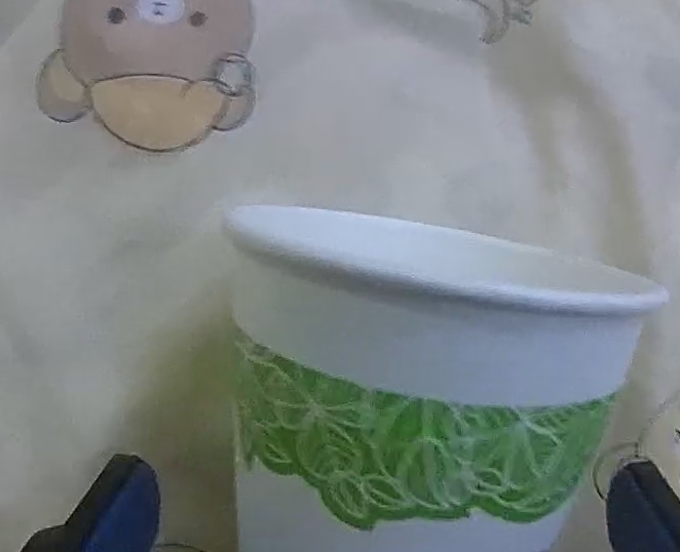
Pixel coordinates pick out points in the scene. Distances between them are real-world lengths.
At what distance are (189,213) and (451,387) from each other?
85 millimetres

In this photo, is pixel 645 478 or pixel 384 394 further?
pixel 645 478

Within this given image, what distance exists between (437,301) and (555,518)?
0.04 metres

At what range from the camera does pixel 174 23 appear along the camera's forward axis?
0.14 meters

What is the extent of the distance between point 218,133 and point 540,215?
0.260 feet

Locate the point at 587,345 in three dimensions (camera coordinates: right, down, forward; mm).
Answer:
(31, 9, 75)

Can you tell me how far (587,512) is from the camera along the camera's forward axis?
0.14 metres

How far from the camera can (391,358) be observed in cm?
7.3

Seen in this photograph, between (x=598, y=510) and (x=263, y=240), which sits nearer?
(x=263, y=240)

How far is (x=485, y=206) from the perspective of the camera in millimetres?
148

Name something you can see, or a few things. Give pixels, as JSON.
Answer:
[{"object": "green leaf band", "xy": [429, 461]}]

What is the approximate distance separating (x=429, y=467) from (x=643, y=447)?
98 mm

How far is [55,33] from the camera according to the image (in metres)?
0.14

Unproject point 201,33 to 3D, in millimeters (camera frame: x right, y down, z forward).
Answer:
(-34, -58, 142)

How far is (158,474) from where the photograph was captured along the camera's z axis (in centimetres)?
12.3

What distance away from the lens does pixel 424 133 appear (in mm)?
149

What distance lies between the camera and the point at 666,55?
0.524 feet

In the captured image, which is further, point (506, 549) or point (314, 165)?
point (314, 165)
